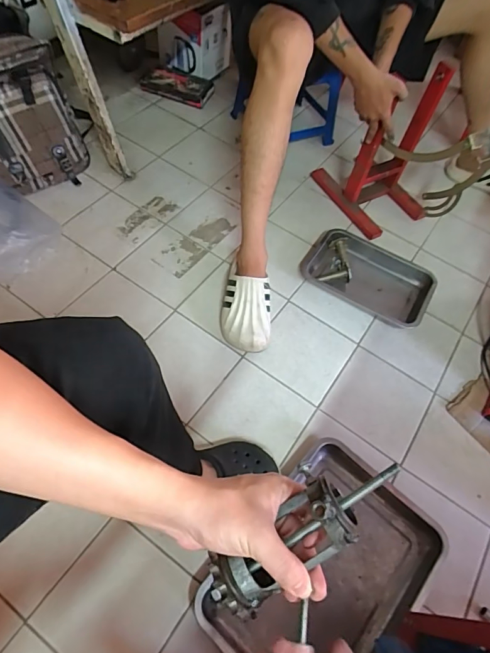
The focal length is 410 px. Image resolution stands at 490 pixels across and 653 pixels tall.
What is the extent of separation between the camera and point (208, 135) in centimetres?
128.2

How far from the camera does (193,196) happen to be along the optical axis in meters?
1.146

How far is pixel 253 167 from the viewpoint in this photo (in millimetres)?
808

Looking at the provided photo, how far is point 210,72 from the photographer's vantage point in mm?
1342

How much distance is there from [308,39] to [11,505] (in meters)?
0.788

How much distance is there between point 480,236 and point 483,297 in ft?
0.681

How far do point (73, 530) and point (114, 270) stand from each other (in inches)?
22.50

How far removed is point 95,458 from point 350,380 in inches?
27.67

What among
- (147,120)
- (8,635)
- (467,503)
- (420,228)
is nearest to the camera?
(8,635)

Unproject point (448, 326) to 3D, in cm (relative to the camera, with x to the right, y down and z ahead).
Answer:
(48.5, -0.1, 98.0)

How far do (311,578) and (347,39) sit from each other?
2.948 ft

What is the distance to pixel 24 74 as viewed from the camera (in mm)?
933

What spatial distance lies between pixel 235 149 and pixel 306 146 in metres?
0.221

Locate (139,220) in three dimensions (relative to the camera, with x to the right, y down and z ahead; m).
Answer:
(-0.280, -0.282, 1.093)

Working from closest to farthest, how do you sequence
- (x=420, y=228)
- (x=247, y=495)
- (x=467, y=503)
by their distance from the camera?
(x=247, y=495) → (x=467, y=503) → (x=420, y=228)

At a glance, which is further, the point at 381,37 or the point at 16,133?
the point at 16,133

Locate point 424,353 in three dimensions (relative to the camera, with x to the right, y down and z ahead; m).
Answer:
(0.414, 0.061, 0.945)

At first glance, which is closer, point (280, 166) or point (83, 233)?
point (280, 166)

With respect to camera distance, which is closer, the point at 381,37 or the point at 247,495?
the point at 247,495

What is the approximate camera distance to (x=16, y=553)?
0.694 metres

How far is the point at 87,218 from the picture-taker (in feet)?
3.521

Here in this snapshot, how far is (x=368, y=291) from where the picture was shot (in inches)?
40.24

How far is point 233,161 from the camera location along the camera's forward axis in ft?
3.996
